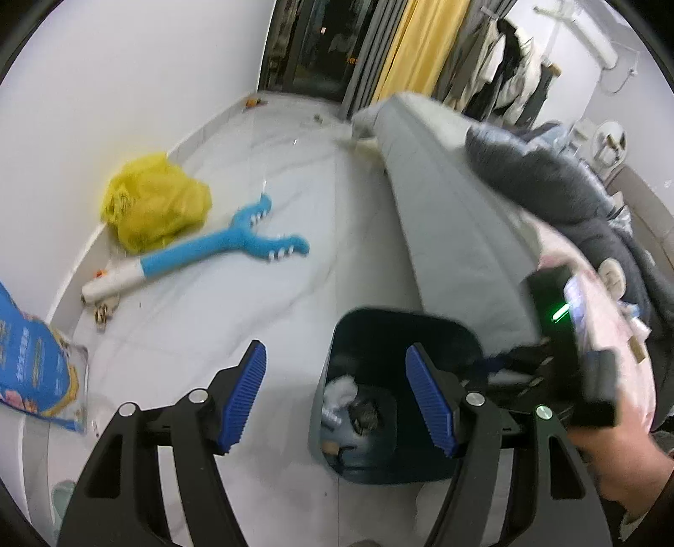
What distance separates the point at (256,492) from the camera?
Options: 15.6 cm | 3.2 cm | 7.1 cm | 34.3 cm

34.3 cm

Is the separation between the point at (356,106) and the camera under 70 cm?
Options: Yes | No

No

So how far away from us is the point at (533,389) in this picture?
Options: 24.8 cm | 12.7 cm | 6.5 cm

12.7 cm

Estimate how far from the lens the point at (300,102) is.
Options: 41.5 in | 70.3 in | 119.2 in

70.3 in

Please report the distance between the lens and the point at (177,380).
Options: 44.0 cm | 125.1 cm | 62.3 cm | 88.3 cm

44.0 cm

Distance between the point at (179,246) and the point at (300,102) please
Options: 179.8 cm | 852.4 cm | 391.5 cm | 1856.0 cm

179.8 cm

